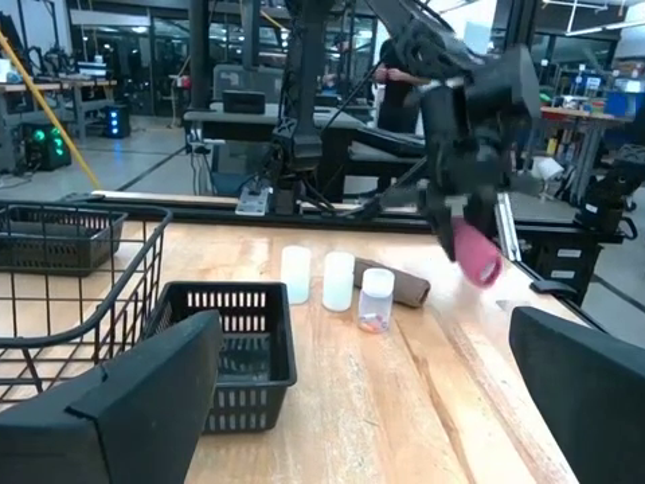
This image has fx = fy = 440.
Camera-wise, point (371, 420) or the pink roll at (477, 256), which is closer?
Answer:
Point (371, 420).
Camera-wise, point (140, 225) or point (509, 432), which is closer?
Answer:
Point (509, 432).
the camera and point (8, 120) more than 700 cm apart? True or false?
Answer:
False.
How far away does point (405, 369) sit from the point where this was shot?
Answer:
40.1 cm.
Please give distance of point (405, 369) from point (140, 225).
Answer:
50.8 cm.
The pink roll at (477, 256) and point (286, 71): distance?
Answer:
41.7 cm.
